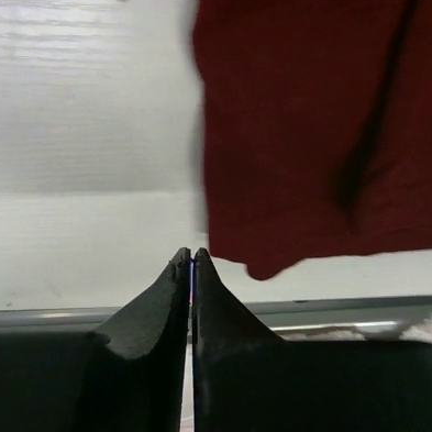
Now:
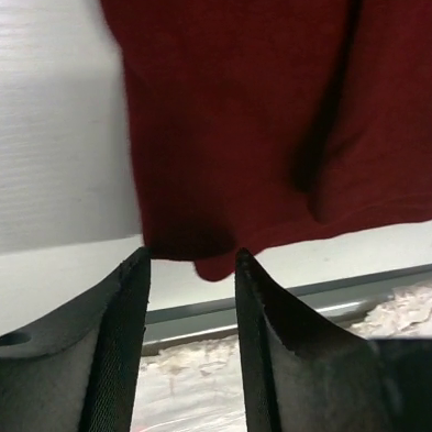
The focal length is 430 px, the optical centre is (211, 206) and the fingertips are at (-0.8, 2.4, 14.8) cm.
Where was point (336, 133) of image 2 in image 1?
[374, 162]
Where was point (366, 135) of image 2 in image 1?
[399, 165]
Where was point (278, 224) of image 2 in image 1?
[320, 237]
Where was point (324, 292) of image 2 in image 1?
[362, 308]
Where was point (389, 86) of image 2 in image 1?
[425, 124]
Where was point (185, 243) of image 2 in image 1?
[239, 246]
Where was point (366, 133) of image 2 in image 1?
[399, 163]
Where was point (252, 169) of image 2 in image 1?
[302, 187]
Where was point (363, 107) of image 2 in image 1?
[400, 140]
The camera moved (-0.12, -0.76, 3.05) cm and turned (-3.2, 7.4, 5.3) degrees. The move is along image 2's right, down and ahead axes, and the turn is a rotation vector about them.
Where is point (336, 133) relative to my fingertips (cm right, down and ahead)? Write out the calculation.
Match in image 1: (374, 162)
Lens distortion: small
Without the rotation = (374, 162) rotated by (3.2, -7.4, -5.3) degrees = (309, 128)
Parallax in x = 309 - 336 = -27 px
Pixels from centre = 309 - 211 = 98 px
Depth = (focal length · move right - pixels from centre · move ahead) / parallax = (430 · (-0.12) - 98 · 3.05) / (-27) = (-51.6 - 298.9) / (-27) = -350.5 / (-27) = 13.0 cm
Right of the camera = (x - centre x) · depth / focal length = (336 - 211) · 13.0 / 430 = 3.8 cm
Down from the camera = (y - centre y) · depth / focal length = (133 - 206) · 13.0 / 430 = -2.2 cm
From the fingertips = (right, down, depth) - fingertips = (3.8, -2.2, 13.0) - (-0.8, 2.4, 14.8) = (4.6, -4.6, -1.8) cm
Between the fingers? no
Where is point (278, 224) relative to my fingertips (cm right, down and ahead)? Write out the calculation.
Match in image 1: (320, 237)
Lens distortion: small
Without the rotation = (320, 237) rotated by (3.2, -7.4, -5.3) degrees = (264, 205)
Parallax in y = 205 - 224 = -19 px
Pixels from centre = 205 - 206 = -1 px
Depth = (focal length · move down - pixels from centre · move ahead) / parallax = (430 · (-0.76) - (-1) · 3.05) / (-19) = (-326.8 - (-3.05)) / (-19) = -323.75 / (-19) = 17.0 cm
Right of the camera = (x - centre x) · depth / focal length = (278 - 211) · 17.0 / 430 = 2.6 cm
Down from the camera = (y - centre y) · depth / focal length = (224 - 206) · 17.0 / 430 = 0.7 cm
From the fingertips = (right, down, depth) - fingertips = (2.6, 0.7, 17.0) - (-0.8, 2.4, 14.8) = (3.4, -1.7, 2.2) cm
Between the fingers? no
